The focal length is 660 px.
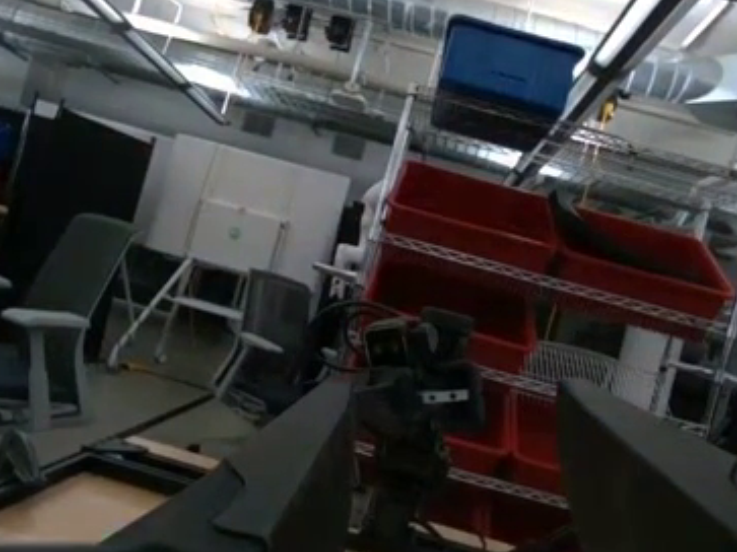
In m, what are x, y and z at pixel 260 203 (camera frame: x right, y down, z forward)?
(-0.789, -0.531, 4.927)

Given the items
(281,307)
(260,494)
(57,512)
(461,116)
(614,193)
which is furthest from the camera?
(614,193)

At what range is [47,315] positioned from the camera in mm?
1953

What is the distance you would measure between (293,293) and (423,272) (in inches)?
58.81

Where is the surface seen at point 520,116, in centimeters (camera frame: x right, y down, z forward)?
(48.7, -50.8, 209.2)

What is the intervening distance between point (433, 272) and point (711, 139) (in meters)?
2.77

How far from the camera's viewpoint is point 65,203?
12.253 feet

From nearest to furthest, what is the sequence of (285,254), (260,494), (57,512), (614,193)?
1. (260,494)
2. (57,512)
3. (614,193)
4. (285,254)

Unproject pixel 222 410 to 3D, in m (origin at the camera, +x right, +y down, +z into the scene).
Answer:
(-0.894, 0.830, 4.060)

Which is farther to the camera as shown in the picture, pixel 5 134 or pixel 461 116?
pixel 5 134

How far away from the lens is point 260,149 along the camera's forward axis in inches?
199.96

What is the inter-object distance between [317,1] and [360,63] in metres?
0.55

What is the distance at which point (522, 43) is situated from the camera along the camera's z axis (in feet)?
6.69

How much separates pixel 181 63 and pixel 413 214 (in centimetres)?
359.7

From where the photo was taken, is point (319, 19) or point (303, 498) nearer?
point (303, 498)

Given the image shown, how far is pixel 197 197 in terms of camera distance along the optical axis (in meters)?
4.95

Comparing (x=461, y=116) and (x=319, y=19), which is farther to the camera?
(x=319, y=19)

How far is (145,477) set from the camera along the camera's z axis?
2.521 ft

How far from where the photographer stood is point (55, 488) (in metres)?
0.70

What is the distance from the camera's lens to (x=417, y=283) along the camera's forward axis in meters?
2.00

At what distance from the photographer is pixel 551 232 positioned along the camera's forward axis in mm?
1876

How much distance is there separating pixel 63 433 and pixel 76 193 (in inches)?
76.77

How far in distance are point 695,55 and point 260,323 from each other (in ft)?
8.39
